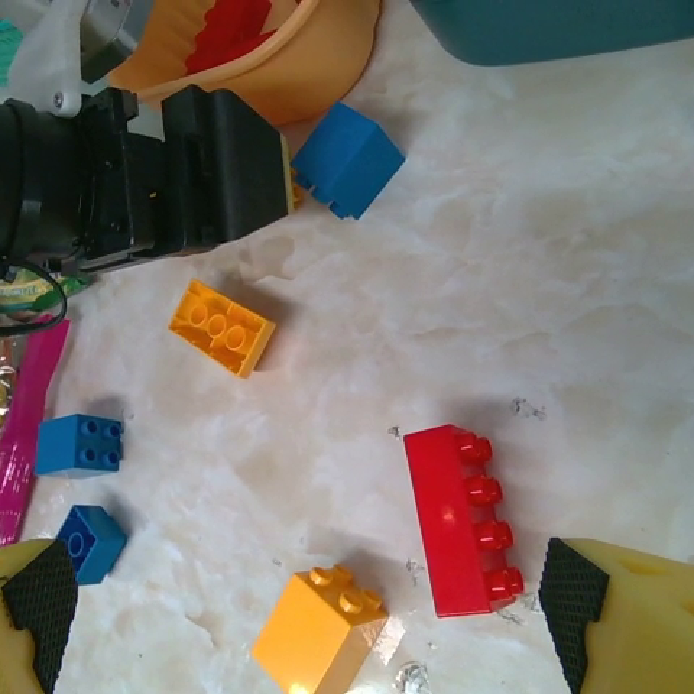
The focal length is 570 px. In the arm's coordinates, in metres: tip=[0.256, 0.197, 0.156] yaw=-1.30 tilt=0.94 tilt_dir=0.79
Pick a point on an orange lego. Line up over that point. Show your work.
Orange lego: at (321, 629)
Where the gripper would land: (533, 554)
Gap right in the image ≈ -0.072 m
Gap up in the image ≈ -0.026 m
Image right, in the arm's axes = (cos(yaw), sin(yaw)) = (cos(-1.30), sin(-1.30)) = (0.267, -0.964)
Image up, in the arm's axes = (-sin(yaw), cos(yaw)) = (0.964, 0.267)
Move = gap right × image right + gap up × image up = -0.072 × (0.267, -0.964) + (-0.026) × (0.964, 0.267) = (-0.044, 0.062) m
New position = tip + move = (0.256, 0.197) + (-0.044, 0.062) = (0.212, 0.259) m
Length of the move = √((-0.044)² + 0.062²) = 0.076 m
Lined up already (within 0.02 m)? 0.076 ≥ 0.02, so no
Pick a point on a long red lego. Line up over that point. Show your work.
Long red lego: at (463, 518)
Where the gripper would land: (533, 554)
Gap right in the image ≈ -0.014 m
Gap up in the image ≈ 0.012 m
Image right, in the arm's axes = (cos(yaw), sin(yaw)) = (cos(-1.30), sin(-1.30)) = (0.267, -0.964)
Image up, in the arm's axes = (-sin(yaw), cos(yaw)) = (0.964, 0.267)
Move = gap right × image right + gap up × image up = -0.014 × (0.267, -0.964) + 0.012 × (0.964, 0.267) = (0.008, 0.017) m
New position = tip + move = (0.256, 0.197) + (0.008, 0.017) = (0.264, 0.214) m
Length of the move = √(0.008² + 0.017²) = 0.019 m
Lined up already (within 0.02 m)? 0.019 < 0.02, so yes
